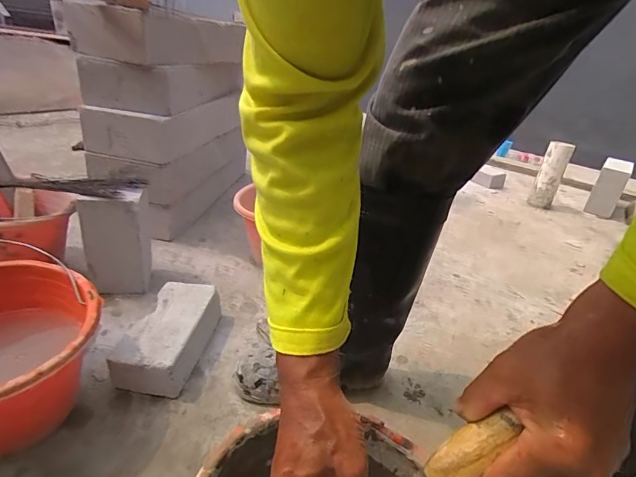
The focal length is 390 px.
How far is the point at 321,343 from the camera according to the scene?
0.290 m

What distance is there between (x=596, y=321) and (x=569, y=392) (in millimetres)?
46

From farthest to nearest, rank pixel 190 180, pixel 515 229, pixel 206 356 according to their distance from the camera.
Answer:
pixel 515 229, pixel 190 180, pixel 206 356

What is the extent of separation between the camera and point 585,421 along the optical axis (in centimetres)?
21.6

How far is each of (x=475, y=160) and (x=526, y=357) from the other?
22.4 centimetres

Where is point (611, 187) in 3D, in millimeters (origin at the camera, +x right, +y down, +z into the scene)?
(1247, -215, 1659)

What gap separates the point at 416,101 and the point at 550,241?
48.73 inches

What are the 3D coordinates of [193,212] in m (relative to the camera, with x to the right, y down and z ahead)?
(-0.339, -0.070, 1.065)

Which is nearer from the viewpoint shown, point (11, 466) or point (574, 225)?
point (11, 466)

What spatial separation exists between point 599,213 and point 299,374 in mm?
1853

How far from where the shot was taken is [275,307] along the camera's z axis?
0.301m

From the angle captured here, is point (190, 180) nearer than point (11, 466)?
No

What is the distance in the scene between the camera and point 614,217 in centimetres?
177.4

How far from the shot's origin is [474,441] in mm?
259

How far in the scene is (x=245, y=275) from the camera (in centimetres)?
87.3

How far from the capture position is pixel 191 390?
0.593 metres

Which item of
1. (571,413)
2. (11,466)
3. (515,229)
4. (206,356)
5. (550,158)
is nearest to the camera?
(571,413)

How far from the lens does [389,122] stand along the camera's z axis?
39.2cm

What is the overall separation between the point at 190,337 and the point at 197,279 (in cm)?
25.8

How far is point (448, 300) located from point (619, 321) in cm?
68.9

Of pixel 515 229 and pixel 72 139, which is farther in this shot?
pixel 72 139

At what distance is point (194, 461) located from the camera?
1.640ft

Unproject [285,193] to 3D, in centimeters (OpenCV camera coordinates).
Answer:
(-2.3, -3.2, 27.5)
